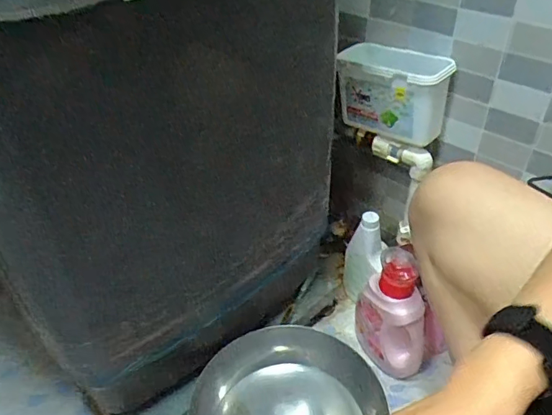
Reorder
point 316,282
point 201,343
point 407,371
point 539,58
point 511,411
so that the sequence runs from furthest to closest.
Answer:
1. point 316,282
2. point 407,371
3. point 201,343
4. point 539,58
5. point 511,411

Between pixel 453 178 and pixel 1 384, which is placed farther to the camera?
pixel 1 384

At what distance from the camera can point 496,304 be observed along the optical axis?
1.674ft

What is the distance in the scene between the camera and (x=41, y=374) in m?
0.878

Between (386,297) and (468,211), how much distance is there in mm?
262

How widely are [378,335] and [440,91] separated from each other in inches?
15.74

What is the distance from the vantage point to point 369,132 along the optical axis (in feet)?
2.635

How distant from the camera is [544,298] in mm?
319

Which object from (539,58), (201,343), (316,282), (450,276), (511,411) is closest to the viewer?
(511,411)

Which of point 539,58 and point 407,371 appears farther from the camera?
point 407,371

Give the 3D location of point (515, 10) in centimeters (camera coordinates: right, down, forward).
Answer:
(31.5, -25.8, 63.0)

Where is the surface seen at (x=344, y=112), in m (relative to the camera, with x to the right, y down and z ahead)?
(0.117, -0.162, 0.817)

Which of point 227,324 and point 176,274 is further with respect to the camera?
point 227,324

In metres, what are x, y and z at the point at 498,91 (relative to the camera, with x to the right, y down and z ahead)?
(0.320, -0.167, 0.689)

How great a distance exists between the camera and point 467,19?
0.675 meters

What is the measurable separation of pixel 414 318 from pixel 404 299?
0.033 meters

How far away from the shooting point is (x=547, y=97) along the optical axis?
64.7 cm

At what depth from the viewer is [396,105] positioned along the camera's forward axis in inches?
28.86

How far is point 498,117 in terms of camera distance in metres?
0.712

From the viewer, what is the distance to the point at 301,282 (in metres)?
0.886

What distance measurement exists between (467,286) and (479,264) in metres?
0.028

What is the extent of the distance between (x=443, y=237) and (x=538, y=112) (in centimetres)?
28.2

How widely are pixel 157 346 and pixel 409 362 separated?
41.6 centimetres
